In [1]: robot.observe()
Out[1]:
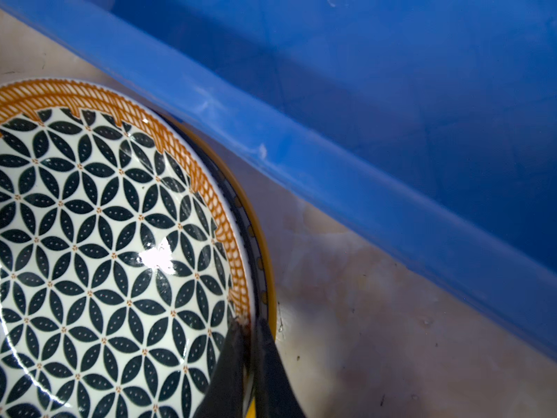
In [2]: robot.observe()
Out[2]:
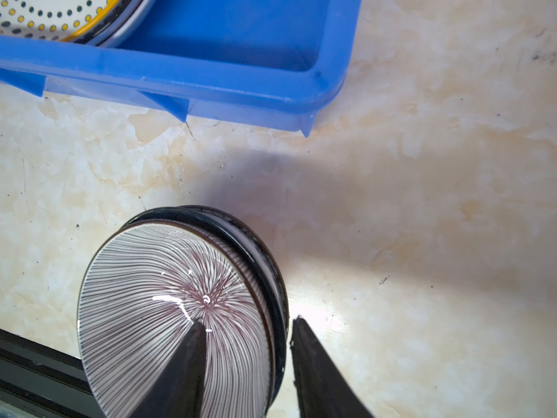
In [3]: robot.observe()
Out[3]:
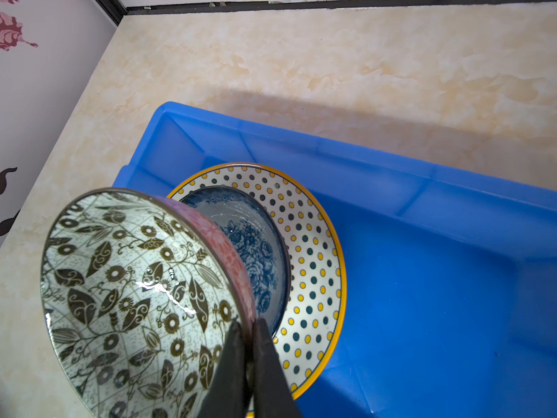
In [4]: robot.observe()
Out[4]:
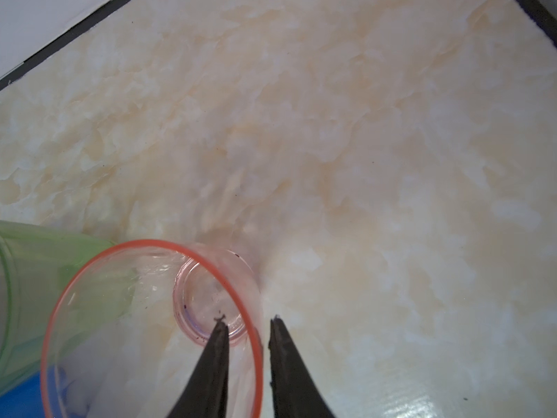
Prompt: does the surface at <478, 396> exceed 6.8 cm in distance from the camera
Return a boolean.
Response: true

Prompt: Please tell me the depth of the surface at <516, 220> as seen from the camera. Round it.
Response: 17 cm

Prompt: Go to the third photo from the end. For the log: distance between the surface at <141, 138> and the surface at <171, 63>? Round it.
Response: 13 cm

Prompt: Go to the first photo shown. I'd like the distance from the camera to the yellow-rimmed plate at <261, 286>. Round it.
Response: 9 cm

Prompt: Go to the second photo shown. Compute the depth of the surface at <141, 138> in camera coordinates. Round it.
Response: 20 cm

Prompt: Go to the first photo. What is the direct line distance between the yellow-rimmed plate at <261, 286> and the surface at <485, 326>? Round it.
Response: 13 cm

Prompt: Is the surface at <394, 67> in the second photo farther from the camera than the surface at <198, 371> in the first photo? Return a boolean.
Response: true

